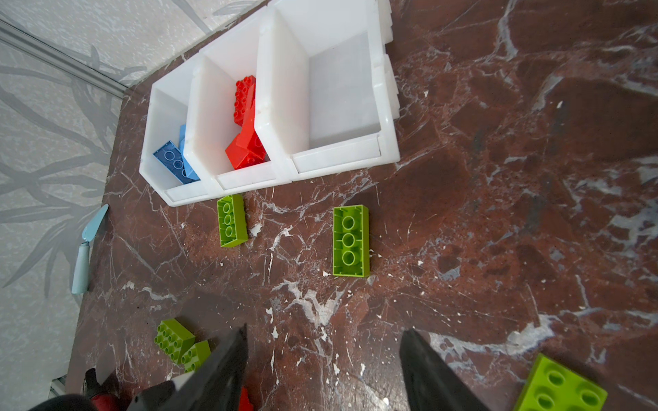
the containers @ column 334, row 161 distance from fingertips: 17 cm
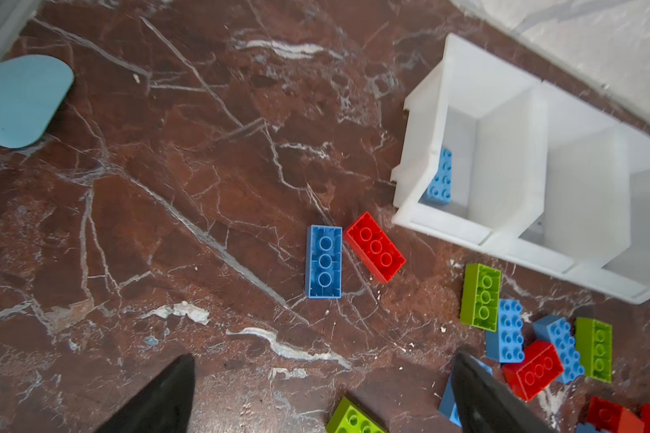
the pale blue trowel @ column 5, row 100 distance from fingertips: 31 cm
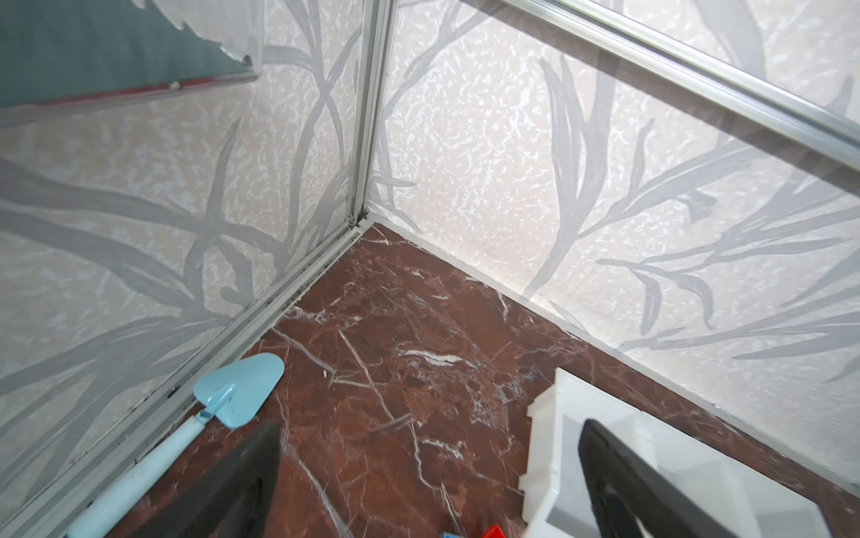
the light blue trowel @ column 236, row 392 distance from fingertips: 33 cm
